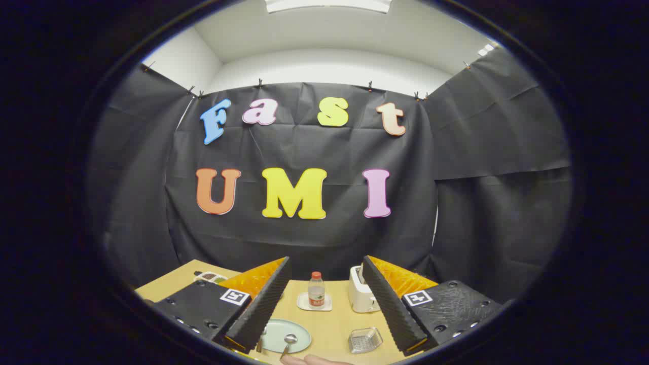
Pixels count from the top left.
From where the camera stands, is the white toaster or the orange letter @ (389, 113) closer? The white toaster
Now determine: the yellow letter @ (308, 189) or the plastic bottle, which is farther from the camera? The yellow letter
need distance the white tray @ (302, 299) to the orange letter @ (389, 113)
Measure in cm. Roughly 125.4 cm
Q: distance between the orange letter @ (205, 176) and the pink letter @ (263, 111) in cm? Roughly 57.9 cm
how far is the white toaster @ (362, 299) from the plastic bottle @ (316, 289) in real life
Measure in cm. Roughly 15.5 cm
